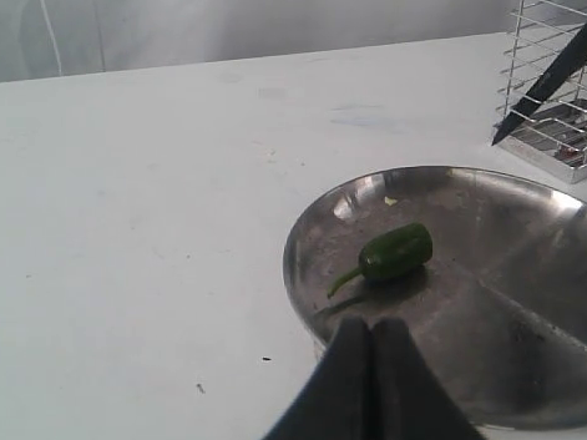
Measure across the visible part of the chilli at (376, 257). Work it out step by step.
Real size ~ 2.7 cm
Edges: (371, 240), (384, 281)
Apparent size = sqrt((384 - 371)**2 + (281 - 240)**2) = 43 px
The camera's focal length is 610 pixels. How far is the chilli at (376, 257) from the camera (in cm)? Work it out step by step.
Distance = focal length * real size / apparent size = 610 * 2.7 / 43 = 38.3 cm
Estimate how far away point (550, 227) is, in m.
0.466
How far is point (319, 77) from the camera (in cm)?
72.6
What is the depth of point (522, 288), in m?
0.401
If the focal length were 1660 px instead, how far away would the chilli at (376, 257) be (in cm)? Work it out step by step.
Distance = focal length * real size / apparent size = 1660 * 2.7 / 43 = 104.2 cm
